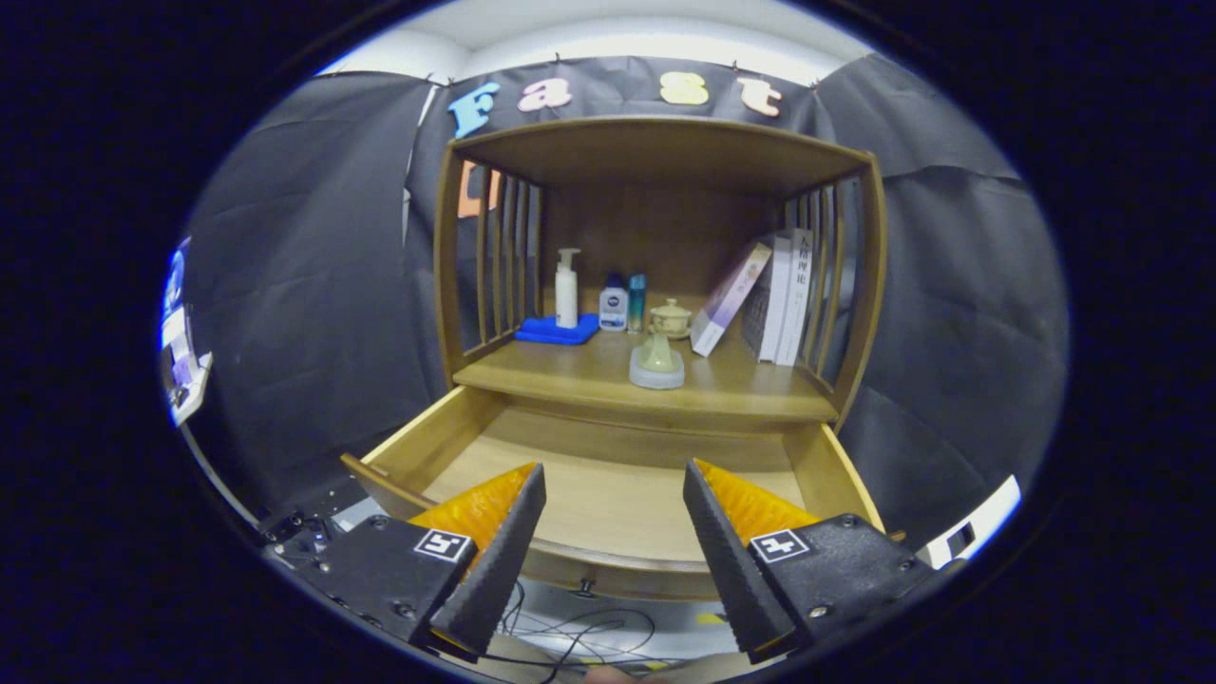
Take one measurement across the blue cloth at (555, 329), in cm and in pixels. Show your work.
Real size ≈ 15.3 cm
Opposite edges: (521, 329), (598, 329)
Size in the image = 598 - 521 = 77 px
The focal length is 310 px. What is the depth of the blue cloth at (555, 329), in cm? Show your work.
Depth = focal length × real size / size in the image = 310 × 15.3 / 77 = 61.6 cm
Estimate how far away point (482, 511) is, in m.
0.091
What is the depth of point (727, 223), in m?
0.560
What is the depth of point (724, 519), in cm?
8.7
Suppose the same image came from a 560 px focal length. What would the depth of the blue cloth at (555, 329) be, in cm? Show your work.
Depth = focal length × real size / size in the image = 560 × 15.3 / 77 = 111.3 cm
